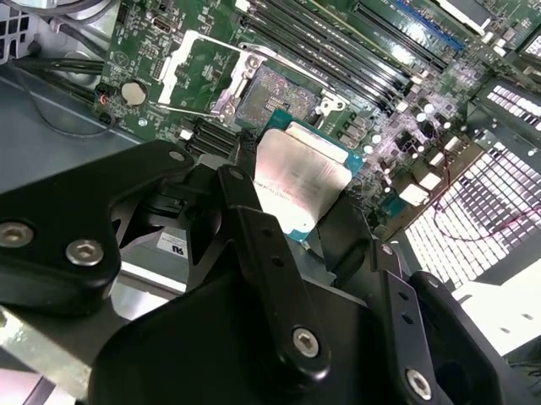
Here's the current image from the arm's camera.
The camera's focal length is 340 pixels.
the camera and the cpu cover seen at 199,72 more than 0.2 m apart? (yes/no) yes
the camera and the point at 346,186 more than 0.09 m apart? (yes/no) yes
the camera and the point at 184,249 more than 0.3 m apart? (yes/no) no
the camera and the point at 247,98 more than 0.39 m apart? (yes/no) no
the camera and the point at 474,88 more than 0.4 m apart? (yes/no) no
